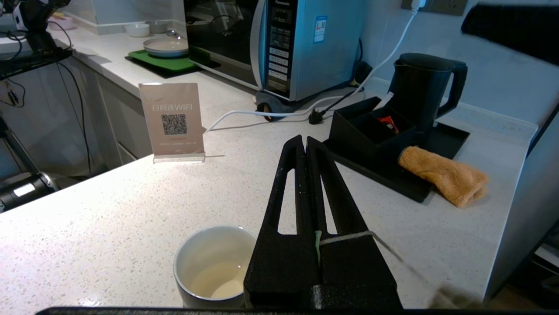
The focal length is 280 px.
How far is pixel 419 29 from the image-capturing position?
0.809 m

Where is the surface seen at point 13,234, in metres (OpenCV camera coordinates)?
(-0.386, 0.107, 0.407)

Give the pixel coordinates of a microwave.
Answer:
[301, 43]

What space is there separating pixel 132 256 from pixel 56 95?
144.7cm

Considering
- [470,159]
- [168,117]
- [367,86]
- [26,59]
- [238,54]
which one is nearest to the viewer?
[168,117]

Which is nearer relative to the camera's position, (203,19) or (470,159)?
(470,159)

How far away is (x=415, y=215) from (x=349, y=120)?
221 mm

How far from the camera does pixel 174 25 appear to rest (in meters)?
1.549

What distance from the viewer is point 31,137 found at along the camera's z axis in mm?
1406

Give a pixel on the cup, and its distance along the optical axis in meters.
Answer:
[214,264], 0.316 meters

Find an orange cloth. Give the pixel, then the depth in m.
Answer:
[443, 175], 0.532 m

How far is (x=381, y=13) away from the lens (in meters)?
0.846

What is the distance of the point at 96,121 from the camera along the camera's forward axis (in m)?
1.441

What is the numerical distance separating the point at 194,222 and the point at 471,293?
1.334 feet

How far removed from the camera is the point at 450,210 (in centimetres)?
50.9

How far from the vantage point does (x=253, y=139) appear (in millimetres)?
660

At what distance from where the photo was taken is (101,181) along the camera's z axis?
1.674 ft

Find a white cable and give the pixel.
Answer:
[261,114]

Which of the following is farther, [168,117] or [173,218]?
[168,117]

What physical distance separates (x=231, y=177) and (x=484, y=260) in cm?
43.4

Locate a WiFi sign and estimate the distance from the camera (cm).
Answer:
[173, 120], 53.8 cm

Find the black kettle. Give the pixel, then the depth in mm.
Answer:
(422,92), 623 mm

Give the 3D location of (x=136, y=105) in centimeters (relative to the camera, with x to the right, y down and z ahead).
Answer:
(-51.0, -19.5, 100.1)
